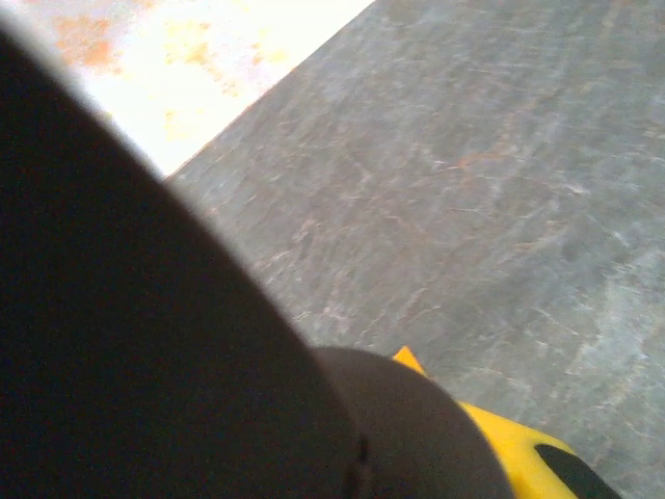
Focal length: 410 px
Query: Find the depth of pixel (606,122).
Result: About 26.9 cm.
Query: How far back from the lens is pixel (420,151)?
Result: About 33.6 cm.
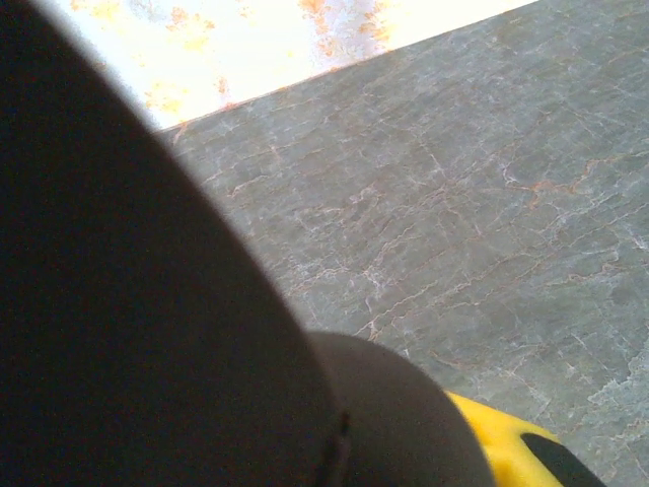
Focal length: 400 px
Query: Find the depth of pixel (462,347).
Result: About 26.6 cm.
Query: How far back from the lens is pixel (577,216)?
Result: About 29.5 cm.
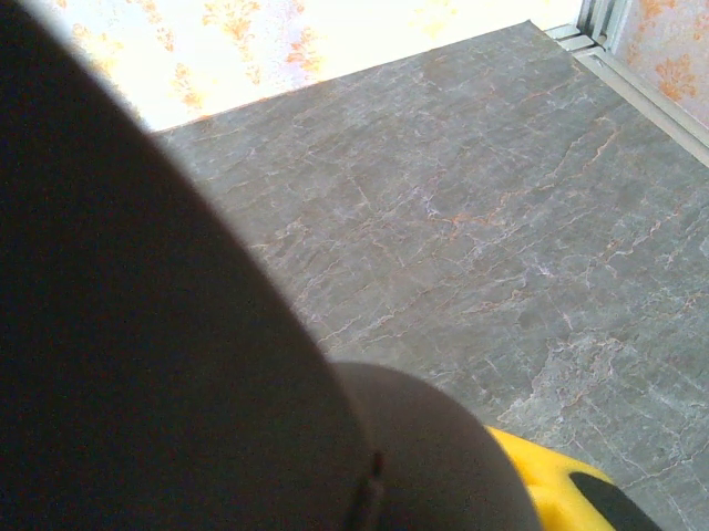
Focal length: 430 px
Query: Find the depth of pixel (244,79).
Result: About 49.2 cm.
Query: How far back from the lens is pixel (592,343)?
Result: About 28.2 cm.
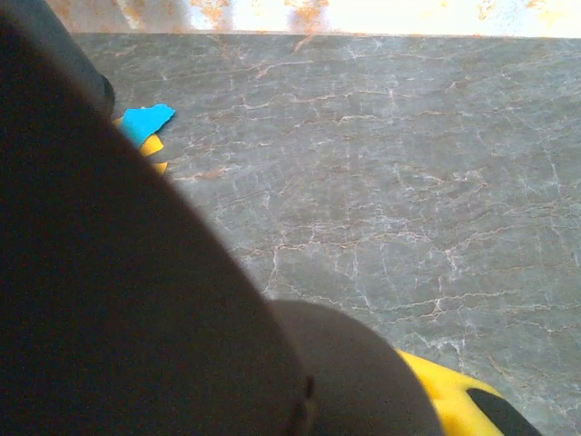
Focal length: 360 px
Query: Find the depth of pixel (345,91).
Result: About 41.1 cm.
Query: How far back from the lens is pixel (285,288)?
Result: About 29.7 cm.
